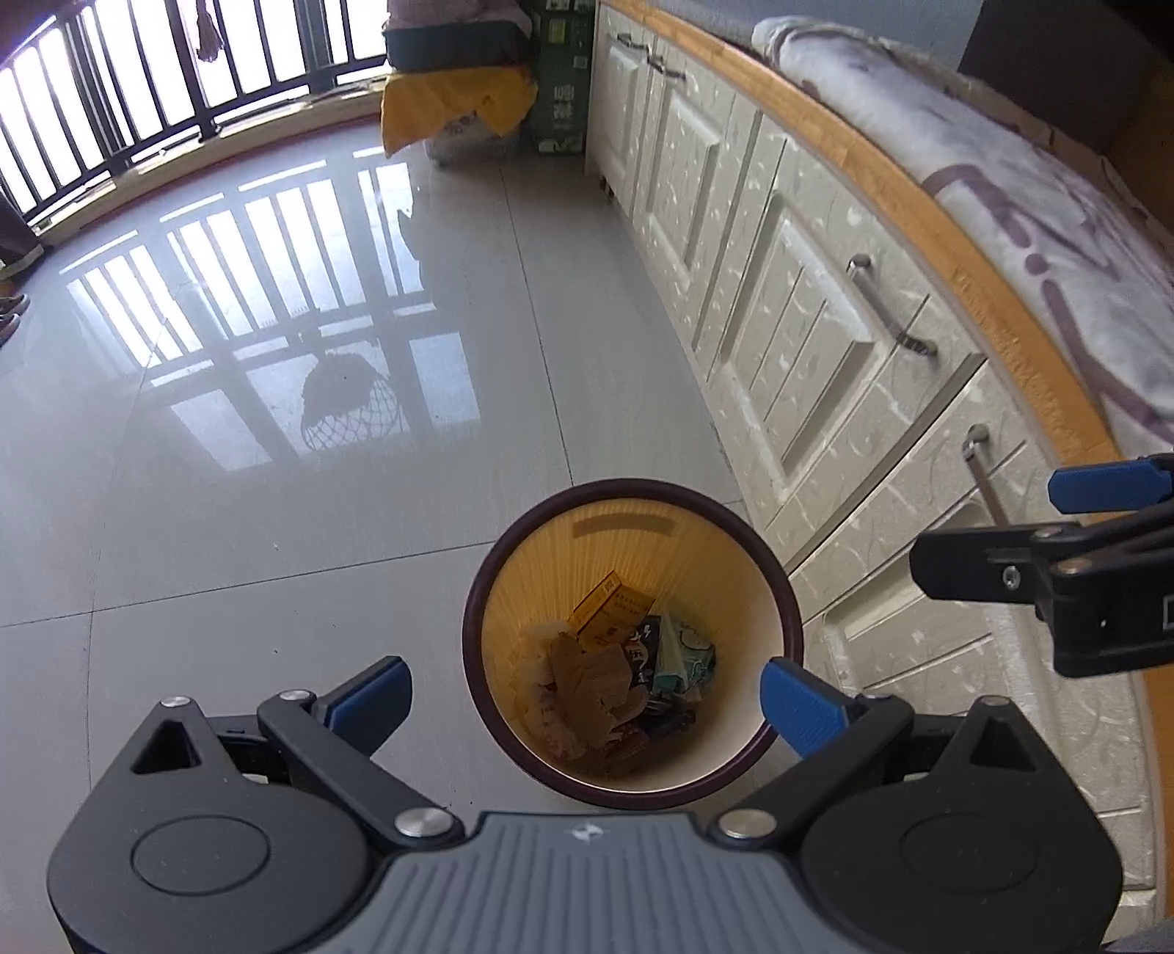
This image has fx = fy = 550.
(1) Tell me the width of the yellow box at [613, 603] in the real world.
Solution: 7.8 cm
(2) Give the depth of the pale green printed packet at [686, 653] relative to the camera.
Solution: 51.2 cm
(3) The pale cabinets at [792, 293] is how far from the camera?
Solution: 46.2 cm
(4) From the pale green printed packet at [686, 653], how far is the green carton at [561, 81]?
Solution: 121.7 cm
